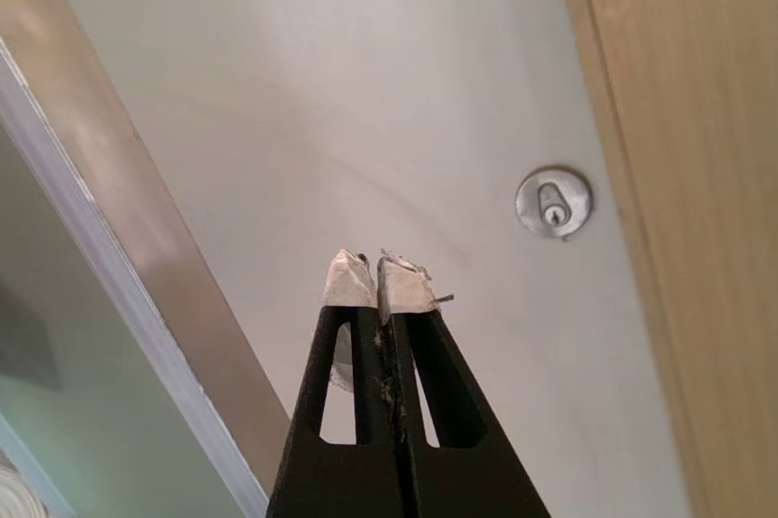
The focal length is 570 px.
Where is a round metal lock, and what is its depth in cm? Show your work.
Position in the image: (554, 192)
Edge pixels: (516, 203), (591, 203)
Span in the image = 591 - 516 = 75 px
Real span ~ 4.6 cm
Depth = focal length * real span / span in the image = 570 * 4.6 / 75 = 35.0 cm
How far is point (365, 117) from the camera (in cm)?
39.3
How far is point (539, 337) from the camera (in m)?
0.415
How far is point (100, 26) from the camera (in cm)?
44.4
